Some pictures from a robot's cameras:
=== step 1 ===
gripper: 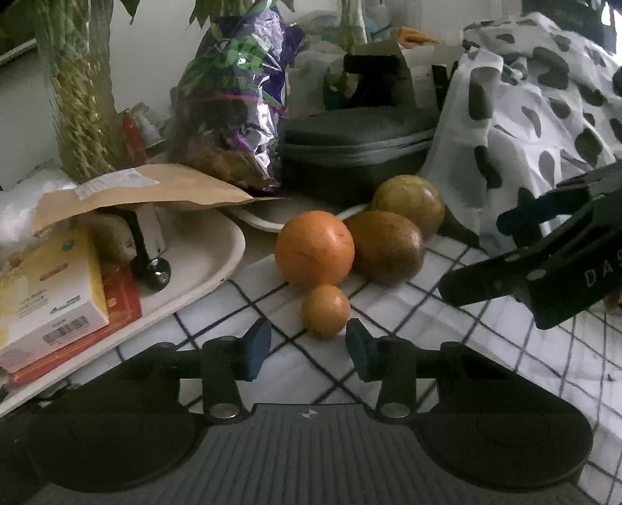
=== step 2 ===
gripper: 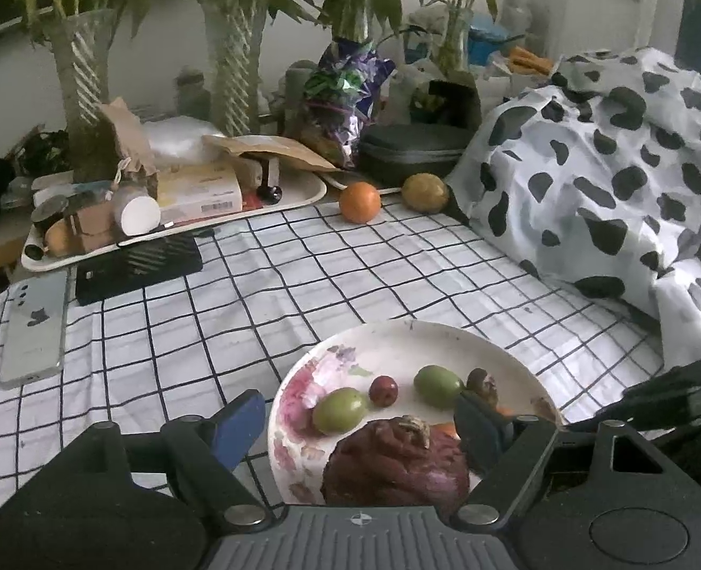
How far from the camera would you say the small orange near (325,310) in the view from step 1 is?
15.9 cm
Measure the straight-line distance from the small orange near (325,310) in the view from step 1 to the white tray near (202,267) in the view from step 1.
10.4 cm
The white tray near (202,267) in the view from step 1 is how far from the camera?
20.7 cm
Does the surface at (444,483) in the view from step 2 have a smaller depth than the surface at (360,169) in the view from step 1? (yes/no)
Yes
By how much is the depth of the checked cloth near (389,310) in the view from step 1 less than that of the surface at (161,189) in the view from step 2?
28.8 cm
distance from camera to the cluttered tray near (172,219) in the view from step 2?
45.5 cm
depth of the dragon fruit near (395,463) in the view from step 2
17.0 cm
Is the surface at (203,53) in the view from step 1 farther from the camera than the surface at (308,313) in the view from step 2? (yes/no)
No
